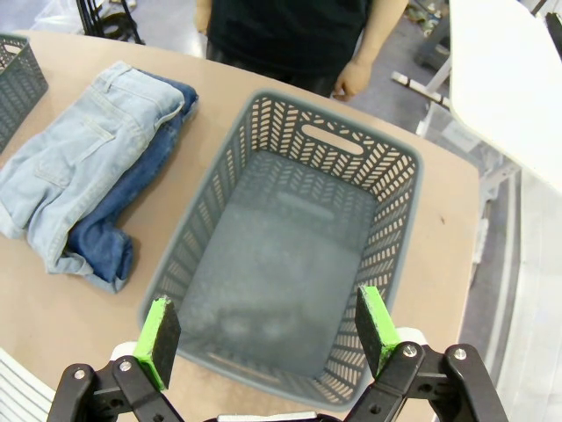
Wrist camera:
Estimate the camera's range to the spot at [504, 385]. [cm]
109.1 centimeters
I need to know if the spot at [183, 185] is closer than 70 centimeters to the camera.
yes
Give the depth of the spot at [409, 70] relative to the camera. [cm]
177.8 centimeters
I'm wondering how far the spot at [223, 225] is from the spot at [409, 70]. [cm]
188.5 centimeters
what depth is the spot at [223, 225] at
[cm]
42.4 centimeters
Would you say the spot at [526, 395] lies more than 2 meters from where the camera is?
no
